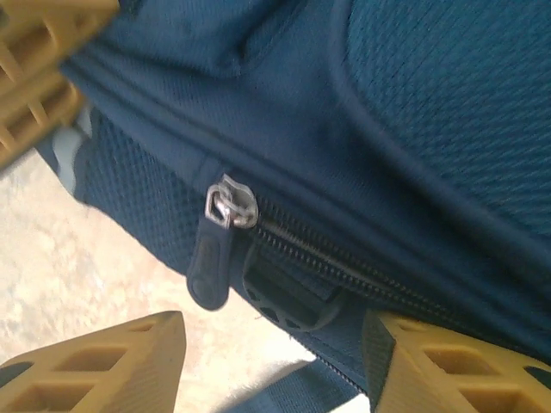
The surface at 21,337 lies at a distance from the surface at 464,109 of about 379 mm.
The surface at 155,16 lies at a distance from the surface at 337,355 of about 100 mm.
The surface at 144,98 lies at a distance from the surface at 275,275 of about 53 mm.
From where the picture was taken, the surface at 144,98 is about 78 mm away.
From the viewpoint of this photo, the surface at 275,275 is 85 mm away.
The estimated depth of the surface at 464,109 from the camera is 61 mm.
